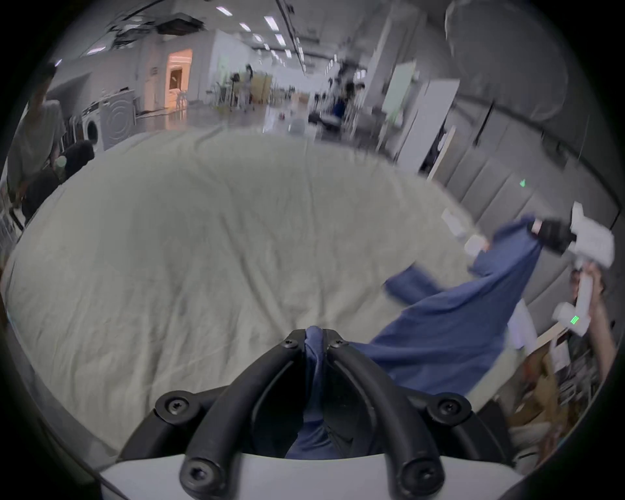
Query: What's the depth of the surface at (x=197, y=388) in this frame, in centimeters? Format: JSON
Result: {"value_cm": 13.4}
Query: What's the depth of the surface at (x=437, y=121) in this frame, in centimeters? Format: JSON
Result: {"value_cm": 183.4}
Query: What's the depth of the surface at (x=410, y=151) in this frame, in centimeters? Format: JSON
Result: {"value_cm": 258.6}
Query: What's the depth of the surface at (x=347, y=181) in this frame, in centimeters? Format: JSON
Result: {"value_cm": 55.8}
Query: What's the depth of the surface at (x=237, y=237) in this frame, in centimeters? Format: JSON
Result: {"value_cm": 28.5}
